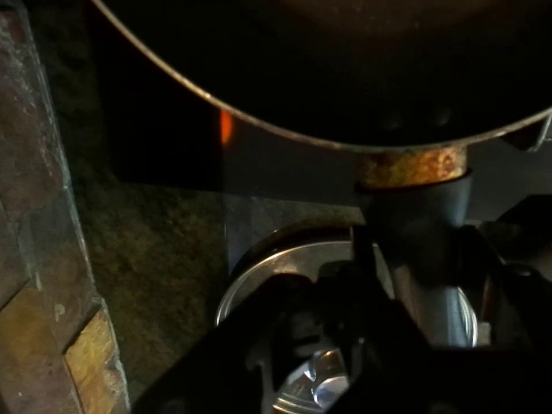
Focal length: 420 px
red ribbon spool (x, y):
red ribbon spool not visible
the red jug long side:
not visible
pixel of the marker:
not found
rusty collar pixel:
(417,168)
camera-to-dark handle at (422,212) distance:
0.14 metres
